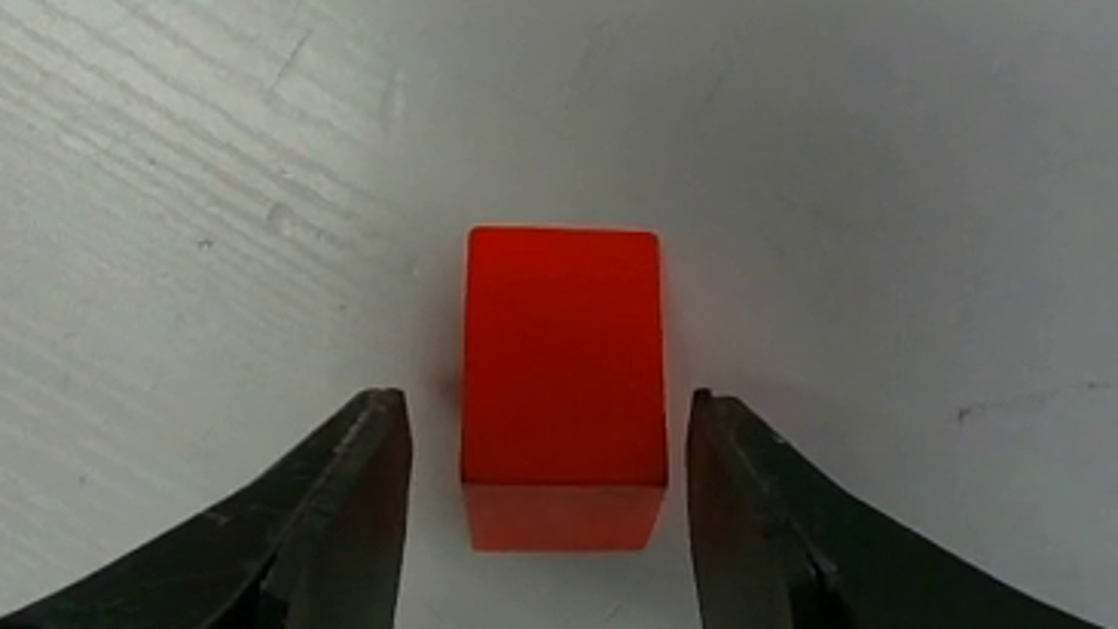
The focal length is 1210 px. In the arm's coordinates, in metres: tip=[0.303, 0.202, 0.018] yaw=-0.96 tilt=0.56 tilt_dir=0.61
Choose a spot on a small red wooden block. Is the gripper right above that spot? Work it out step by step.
Small red wooden block: at (563, 462)
Going straight down, the gripper lands at: (542, 419)
Offset right in the picture ≈ 0.003 m
Offset up in the picture ≈ -0.003 m
Picture right, in the arm's axes = (cos(yaw), sin(yaw)) = (cos(-0.96), sin(-0.96)) = (0.574, -0.819)
Picture up, in the arm's axes = (-sin(yaw), cos(yaw)) = (0.819, 0.574)
Move = offset right × picture right + offset up × picture up = 0.003 × (0.574, -0.819) + (-0.003) × (0.819, 0.574) = (-0.001, -0.004) m
New position = tip + move = (0.303, 0.202) + (-0.001, -0.004) = (0.302, 0.198) m
Distance to move = √((-0.001)² + (-0.004)²) = 0.004 m
Lined up (within 0.02 m)? 0.004 < 0.02, so yes
